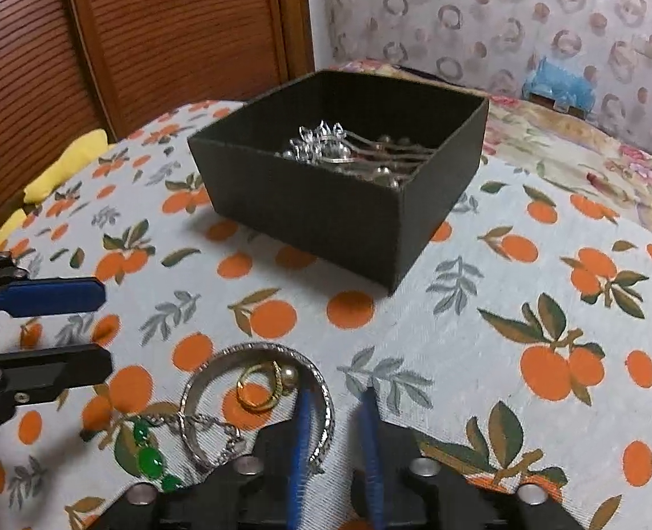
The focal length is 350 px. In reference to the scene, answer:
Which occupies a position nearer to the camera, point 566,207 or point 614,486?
point 614,486

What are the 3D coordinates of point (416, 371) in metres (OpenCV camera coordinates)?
(0.036, 0.042, 0.132)

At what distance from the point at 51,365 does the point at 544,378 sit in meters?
0.193

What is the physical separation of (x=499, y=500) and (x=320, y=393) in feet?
0.254

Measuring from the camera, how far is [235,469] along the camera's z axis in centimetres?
7.0

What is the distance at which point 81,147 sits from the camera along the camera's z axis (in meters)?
0.532

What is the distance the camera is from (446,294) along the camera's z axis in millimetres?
156

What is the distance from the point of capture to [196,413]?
12.8 cm

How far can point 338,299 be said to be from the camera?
16.1 cm

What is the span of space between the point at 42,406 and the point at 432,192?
0.752ft

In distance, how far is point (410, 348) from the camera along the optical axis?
0.139 meters

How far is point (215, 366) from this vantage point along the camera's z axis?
13.7cm

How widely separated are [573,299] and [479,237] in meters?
0.062

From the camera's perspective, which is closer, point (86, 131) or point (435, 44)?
point (86, 131)

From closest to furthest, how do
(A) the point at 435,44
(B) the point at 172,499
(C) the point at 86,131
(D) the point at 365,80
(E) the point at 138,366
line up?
(B) the point at 172,499, (E) the point at 138,366, (D) the point at 365,80, (C) the point at 86,131, (A) the point at 435,44

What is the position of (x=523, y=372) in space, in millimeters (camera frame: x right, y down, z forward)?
(82, 42, 124)

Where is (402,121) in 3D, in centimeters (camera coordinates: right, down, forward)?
(5.2, -10.0, 22.6)

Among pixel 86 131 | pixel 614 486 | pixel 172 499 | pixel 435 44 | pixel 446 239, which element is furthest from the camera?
pixel 435 44

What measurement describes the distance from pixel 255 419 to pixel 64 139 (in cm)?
92.6

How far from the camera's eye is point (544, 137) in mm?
889

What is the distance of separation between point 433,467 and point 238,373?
9.3cm

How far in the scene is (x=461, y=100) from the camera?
0.192 meters

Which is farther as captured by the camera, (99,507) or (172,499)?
(99,507)
